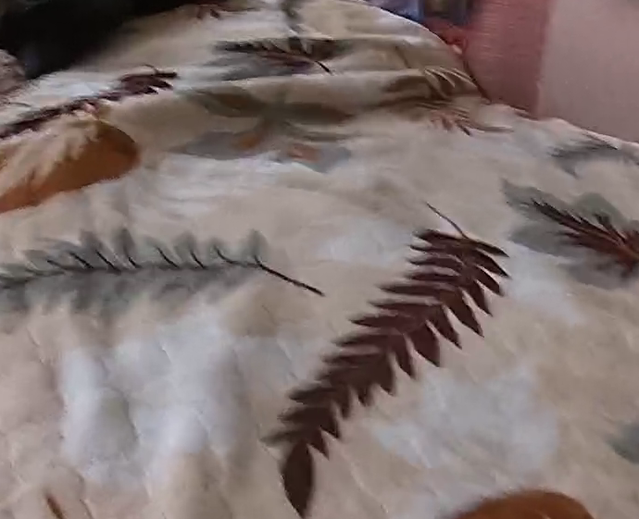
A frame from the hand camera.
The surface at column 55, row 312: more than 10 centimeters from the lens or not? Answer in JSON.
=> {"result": true}
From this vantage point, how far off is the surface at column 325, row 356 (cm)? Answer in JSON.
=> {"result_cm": 27.5}
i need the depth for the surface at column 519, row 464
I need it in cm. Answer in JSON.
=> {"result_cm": 24.2}
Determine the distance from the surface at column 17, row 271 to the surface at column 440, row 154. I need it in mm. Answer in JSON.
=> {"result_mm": 331}
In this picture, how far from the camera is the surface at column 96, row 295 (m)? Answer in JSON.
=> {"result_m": 0.288}
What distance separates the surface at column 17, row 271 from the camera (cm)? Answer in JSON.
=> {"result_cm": 29.8}
